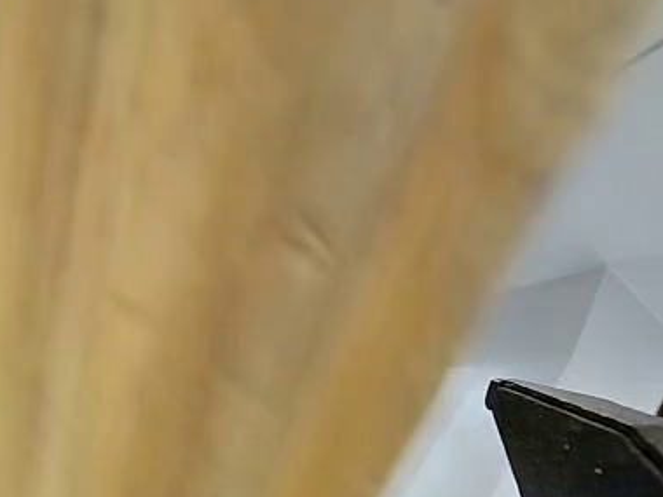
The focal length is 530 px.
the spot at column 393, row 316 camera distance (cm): 5
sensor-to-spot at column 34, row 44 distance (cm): 5
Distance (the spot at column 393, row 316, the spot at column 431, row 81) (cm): 2
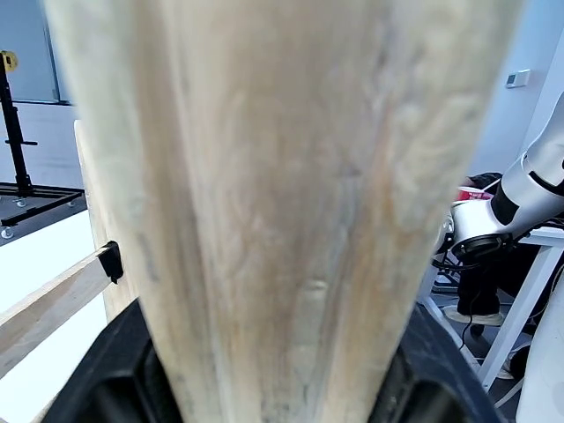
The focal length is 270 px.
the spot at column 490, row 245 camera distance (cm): 36
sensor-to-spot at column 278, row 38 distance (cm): 4
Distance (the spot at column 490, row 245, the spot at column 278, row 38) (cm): 42
